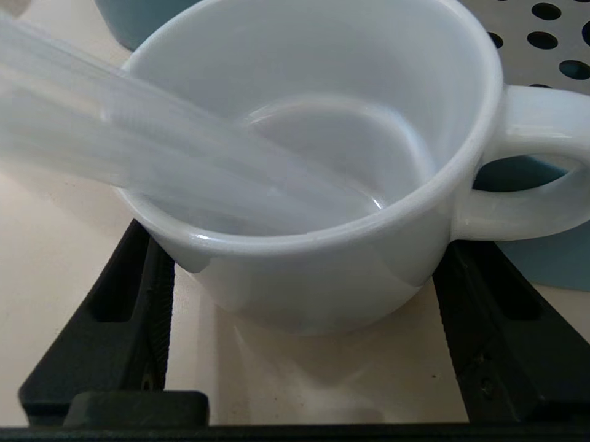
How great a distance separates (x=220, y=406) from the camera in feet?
0.426

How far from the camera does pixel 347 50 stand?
4.46 inches

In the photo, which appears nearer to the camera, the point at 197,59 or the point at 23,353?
the point at 197,59

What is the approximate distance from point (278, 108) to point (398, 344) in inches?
3.39

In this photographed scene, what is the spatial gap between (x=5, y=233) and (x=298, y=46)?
0.511 feet

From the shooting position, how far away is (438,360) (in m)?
0.131

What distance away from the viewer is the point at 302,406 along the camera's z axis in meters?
0.127

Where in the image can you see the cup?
[316, 282]

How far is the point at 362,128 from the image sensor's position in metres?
0.123

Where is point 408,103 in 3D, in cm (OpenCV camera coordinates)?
(3.1, -3.2, 11.1)

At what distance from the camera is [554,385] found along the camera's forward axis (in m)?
0.069

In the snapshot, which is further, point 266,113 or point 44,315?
point 44,315

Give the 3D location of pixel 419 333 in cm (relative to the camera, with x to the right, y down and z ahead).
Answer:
(4.1, 3.7, 13.5)

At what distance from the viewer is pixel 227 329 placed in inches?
5.59

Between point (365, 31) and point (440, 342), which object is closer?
point (365, 31)

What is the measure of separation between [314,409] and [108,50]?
23.1 centimetres

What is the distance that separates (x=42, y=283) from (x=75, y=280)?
1.5cm

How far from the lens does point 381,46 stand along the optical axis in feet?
0.355
